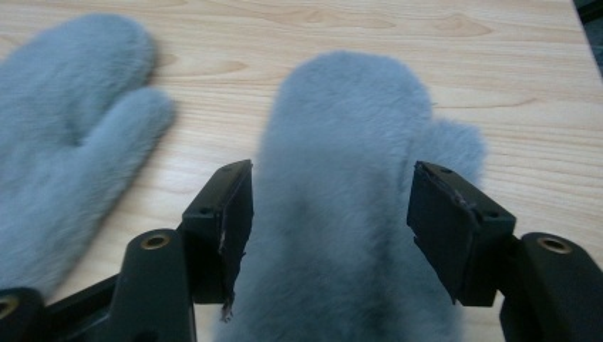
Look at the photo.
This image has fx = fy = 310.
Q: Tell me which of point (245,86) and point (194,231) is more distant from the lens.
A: point (245,86)
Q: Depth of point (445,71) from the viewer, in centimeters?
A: 20.1 cm
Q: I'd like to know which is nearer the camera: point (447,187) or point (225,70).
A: point (447,187)
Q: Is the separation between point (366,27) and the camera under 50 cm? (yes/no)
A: yes
